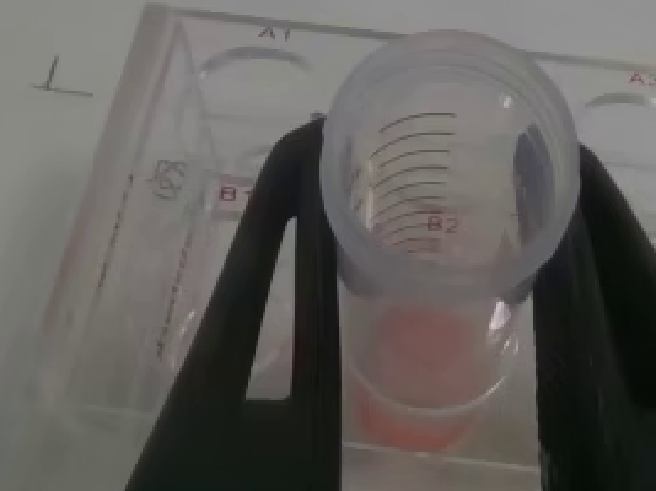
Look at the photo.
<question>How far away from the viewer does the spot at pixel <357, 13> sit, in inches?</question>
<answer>About 9.5 in</answer>
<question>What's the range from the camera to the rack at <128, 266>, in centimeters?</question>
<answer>About 20.8 cm</answer>
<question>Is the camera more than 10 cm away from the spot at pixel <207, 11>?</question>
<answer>Yes</answer>
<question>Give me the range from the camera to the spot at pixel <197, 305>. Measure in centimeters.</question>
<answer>About 20.3 cm</answer>
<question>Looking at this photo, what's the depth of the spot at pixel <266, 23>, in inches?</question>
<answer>About 9.4 in</answer>
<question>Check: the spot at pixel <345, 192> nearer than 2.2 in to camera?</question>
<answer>No</answer>
